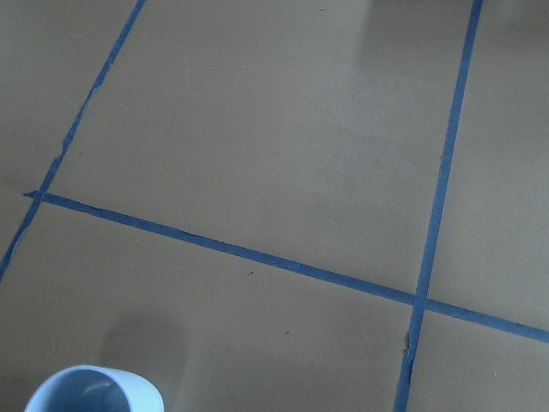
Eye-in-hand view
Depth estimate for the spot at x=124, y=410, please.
Seen from the camera, the spot at x=124, y=410 lies at a depth of 365 mm.
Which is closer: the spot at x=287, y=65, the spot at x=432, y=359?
Depth-wise, of the spot at x=287, y=65 and the spot at x=432, y=359, the nearer is the spot at x=432, y=359.
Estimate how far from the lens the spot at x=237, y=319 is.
In camera coordinates, the spot at x=237, y=319 has a depth of 395 mm.
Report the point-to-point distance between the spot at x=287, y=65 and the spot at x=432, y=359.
The actual distance between the spot at x=287, y=65 and the spot at x=432, y=359 is close to 339 mm.
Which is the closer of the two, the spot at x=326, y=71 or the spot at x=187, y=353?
In this photo, of the spot at x=326, y=71 and the spot at x=187, y=353, the one closer to the camera is the spot at x=187, y=353.
